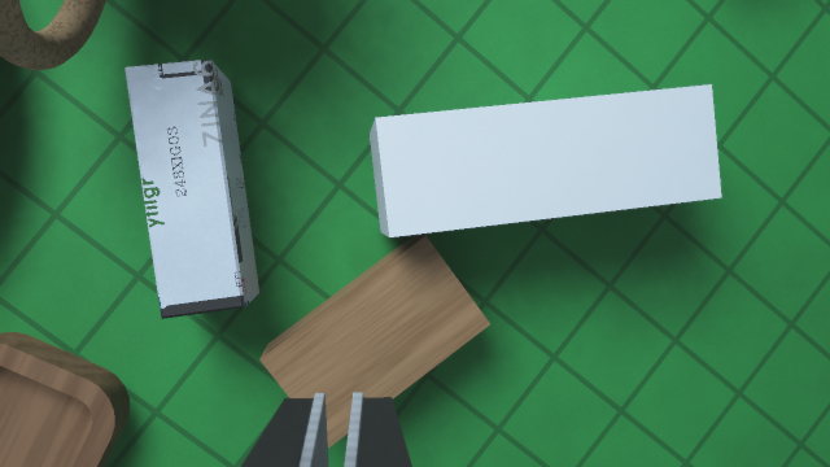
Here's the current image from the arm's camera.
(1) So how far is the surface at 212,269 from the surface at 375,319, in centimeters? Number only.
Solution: 5
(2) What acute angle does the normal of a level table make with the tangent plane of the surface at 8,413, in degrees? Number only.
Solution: 90
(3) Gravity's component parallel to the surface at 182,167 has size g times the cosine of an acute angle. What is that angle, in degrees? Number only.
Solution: 90
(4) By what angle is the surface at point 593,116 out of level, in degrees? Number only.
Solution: 0
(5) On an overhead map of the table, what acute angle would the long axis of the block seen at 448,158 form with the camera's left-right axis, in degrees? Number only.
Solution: 7
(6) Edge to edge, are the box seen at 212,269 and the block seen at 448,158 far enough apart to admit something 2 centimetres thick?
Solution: yes
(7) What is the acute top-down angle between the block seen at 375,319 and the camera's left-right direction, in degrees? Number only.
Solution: 36
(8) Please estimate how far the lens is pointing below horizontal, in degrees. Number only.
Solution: 83
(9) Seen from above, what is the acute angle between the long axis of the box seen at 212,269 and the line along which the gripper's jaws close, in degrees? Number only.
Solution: 83
